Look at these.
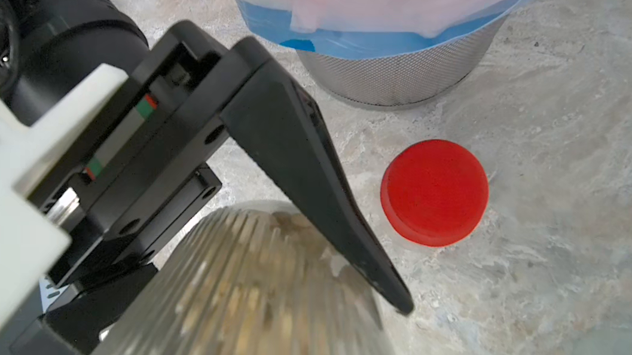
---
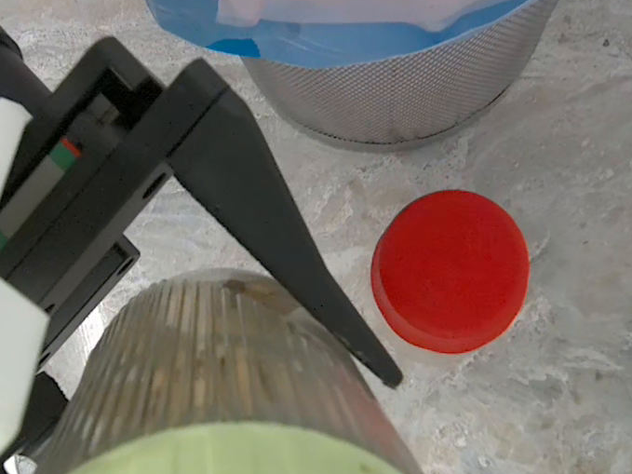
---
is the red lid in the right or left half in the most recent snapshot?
Right.

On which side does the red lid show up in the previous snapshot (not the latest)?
Right.

